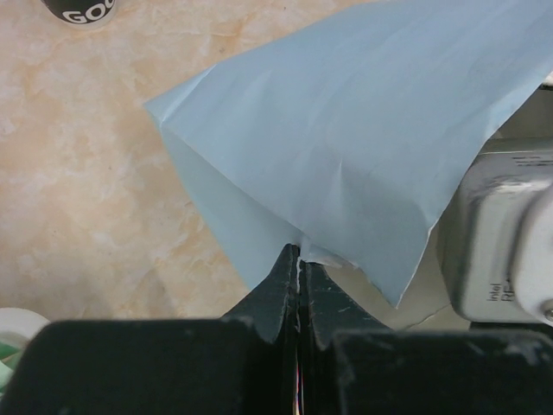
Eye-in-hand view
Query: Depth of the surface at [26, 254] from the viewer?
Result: 13 in
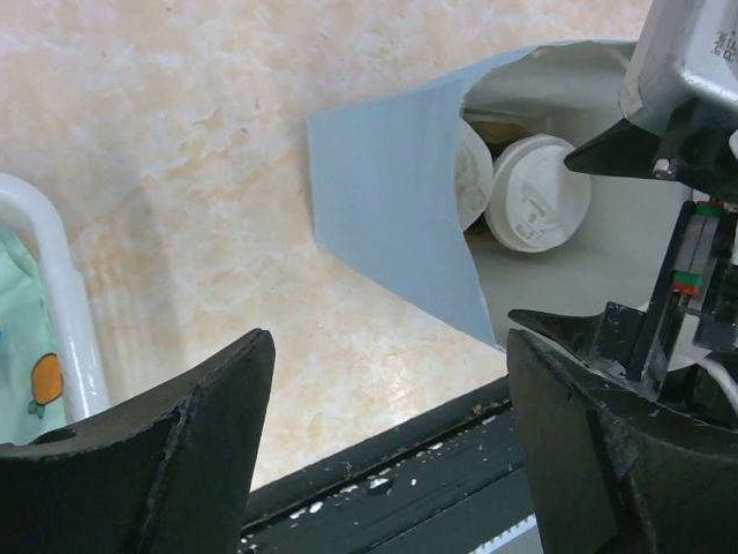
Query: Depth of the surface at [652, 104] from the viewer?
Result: 5 in
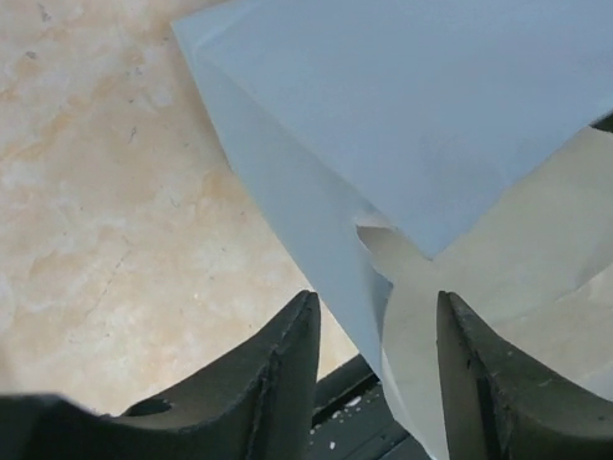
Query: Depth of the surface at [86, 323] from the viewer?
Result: 14 in
